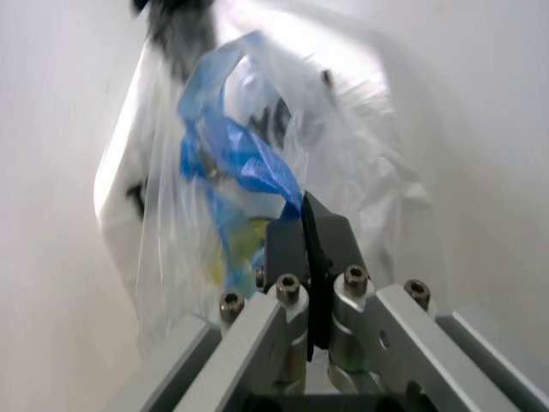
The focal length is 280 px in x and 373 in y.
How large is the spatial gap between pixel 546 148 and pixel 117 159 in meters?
0.414

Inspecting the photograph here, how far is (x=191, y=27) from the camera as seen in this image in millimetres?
258

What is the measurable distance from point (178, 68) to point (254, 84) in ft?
0.270

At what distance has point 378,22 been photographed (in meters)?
0.246

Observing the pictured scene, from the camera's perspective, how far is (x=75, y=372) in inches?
17.84

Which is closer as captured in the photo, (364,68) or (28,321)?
(364,68)

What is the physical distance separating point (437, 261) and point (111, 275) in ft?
1.331

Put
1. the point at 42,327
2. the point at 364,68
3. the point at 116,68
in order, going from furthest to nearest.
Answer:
the point at 42,327 → the point at 116,68 → the point at 364,68

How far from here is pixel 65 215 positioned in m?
0.385

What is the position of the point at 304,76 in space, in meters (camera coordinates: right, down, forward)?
(0.028, -0.085, 0.241)

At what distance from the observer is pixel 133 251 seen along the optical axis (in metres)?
0.324

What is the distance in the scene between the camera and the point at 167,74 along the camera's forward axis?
10.95 inches

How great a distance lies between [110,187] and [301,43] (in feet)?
0.781

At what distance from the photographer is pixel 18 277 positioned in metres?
0.436

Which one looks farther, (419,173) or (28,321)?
(28,321)

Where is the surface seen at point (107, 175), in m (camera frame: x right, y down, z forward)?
(-0.186, -0.028, 0.313)

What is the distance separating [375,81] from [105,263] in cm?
38.1

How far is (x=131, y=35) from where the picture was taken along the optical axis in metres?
0.305

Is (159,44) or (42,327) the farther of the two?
(42,327)

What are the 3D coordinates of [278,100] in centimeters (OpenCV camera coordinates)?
(0.5, -7.0, 24.2)

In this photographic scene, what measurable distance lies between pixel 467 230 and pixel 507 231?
0.107ft

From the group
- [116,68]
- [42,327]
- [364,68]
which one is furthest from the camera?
[42,327]

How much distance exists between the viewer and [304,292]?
0.089m
